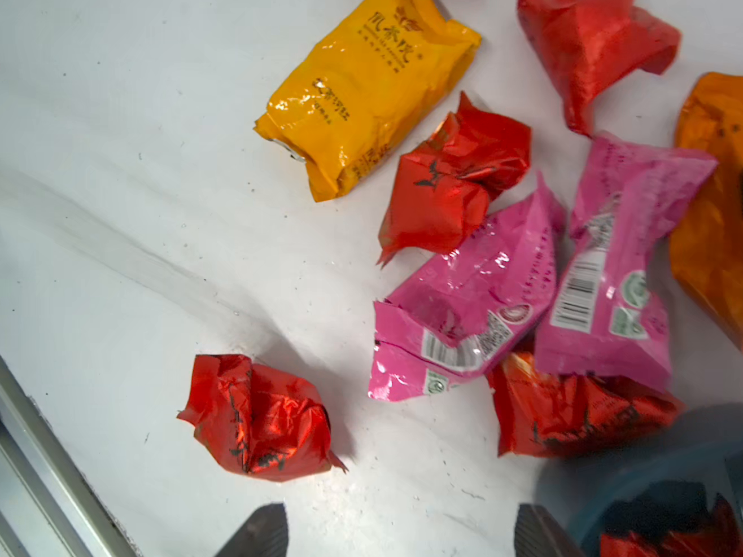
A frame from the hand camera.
In the direction the gripper is pointing, how far off is the orange foil sachet @ (741, 206) (cm)? Just the number.
=> 11.3
Would you say the orange foil sachet @ (741, 206) is left or right of the gripper?
=> right
Homework: in the wrist camera image, how far above or below the gripper axis is the orange foil sachet @ (741, 206) (cm)? Just the number. Use signs: + is up.
=> 5.0
